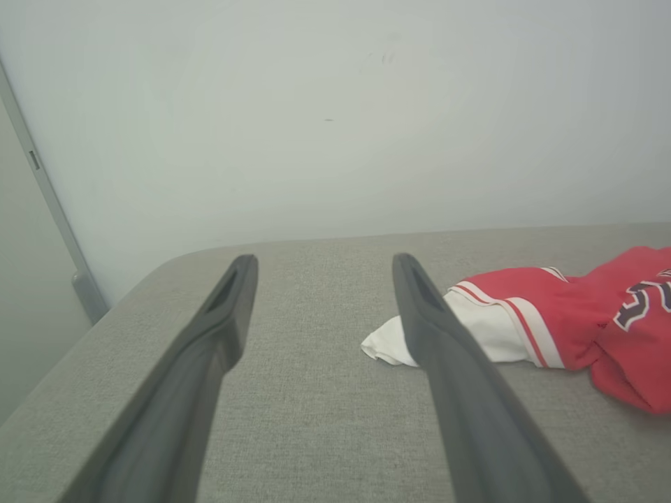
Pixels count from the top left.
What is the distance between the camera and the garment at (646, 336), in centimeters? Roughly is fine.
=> 22 centimeters.
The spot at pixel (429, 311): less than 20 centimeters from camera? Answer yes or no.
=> Yes.
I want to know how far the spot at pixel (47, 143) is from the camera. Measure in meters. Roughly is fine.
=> 0.67 meters.
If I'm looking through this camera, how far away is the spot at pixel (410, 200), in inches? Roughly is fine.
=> 26 inches.
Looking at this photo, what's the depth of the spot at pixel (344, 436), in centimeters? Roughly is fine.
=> 24 centimeters.
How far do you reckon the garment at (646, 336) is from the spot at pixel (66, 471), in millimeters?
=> 422 millimeters.
